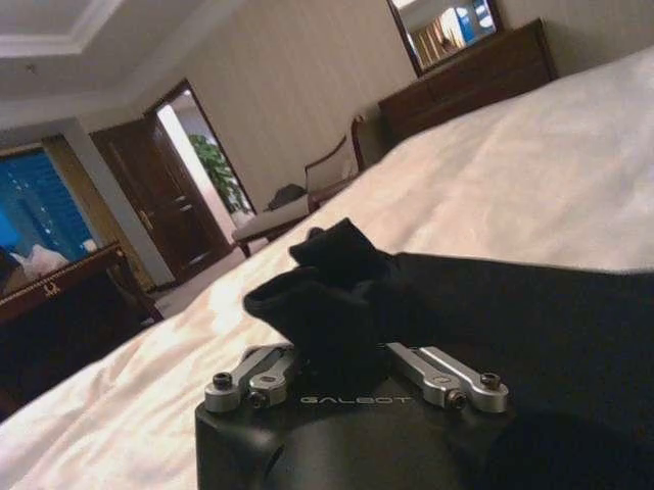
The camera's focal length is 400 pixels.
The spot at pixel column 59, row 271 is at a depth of 9 ft.
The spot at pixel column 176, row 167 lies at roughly 16 ft from the camera.
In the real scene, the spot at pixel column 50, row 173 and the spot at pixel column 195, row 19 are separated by 7 ft, point to point.
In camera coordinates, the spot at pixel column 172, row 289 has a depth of 15 ft.
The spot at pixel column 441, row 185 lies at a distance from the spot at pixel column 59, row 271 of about 9 ft.
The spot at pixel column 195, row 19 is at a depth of 12 ft.
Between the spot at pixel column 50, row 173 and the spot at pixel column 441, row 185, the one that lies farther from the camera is the spot at pixel column 50, row 173.
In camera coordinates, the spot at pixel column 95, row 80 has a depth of 13 ft.
